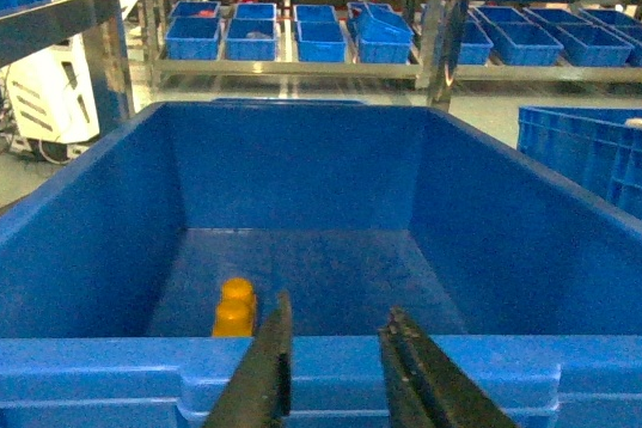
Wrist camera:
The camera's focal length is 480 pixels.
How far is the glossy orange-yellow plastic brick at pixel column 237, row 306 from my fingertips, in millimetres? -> 295
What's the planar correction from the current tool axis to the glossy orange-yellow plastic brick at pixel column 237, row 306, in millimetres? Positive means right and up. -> (-51, -186)
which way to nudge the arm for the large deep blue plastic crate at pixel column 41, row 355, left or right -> left
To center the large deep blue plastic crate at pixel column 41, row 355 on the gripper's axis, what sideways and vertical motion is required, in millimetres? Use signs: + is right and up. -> (-87, -43)
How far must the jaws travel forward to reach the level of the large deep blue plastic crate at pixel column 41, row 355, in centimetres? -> 3
